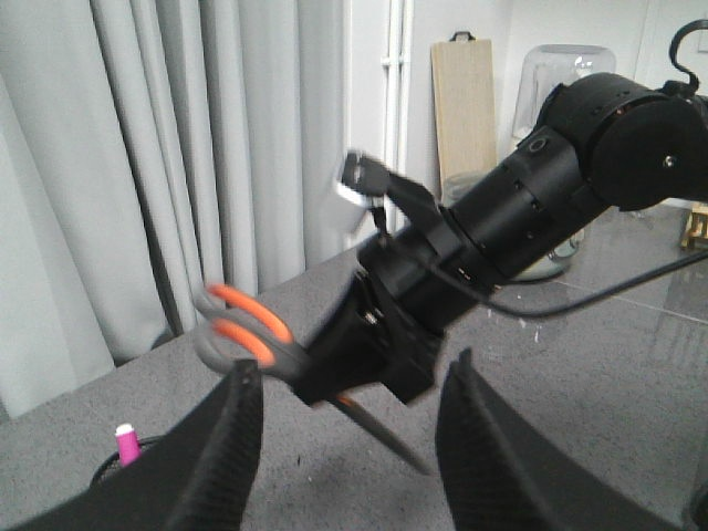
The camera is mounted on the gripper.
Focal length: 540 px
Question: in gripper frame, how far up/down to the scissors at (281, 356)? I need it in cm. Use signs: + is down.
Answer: 10

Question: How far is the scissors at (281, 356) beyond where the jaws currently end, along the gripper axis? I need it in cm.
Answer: 17

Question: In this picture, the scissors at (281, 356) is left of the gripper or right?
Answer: left

